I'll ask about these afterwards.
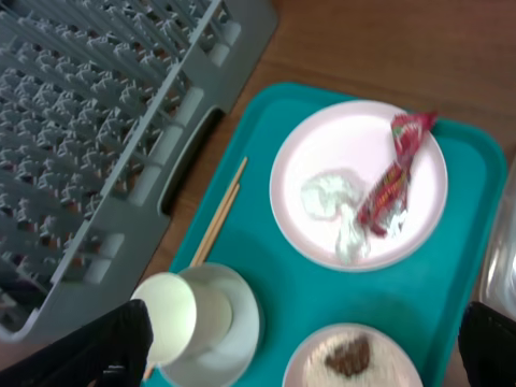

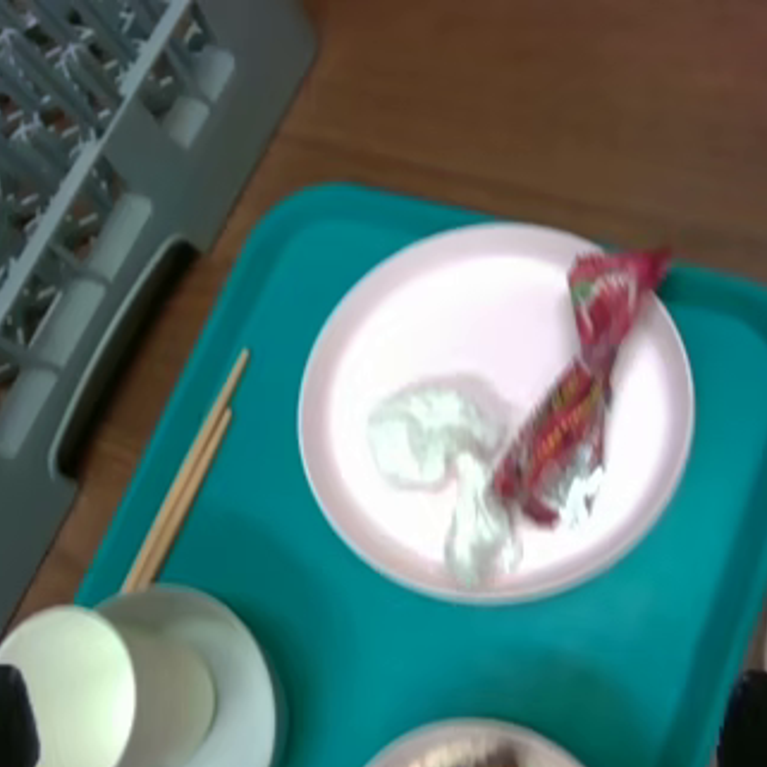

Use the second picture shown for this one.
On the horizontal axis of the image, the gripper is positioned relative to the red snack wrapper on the left.
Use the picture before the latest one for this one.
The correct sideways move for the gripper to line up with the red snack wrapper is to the right.
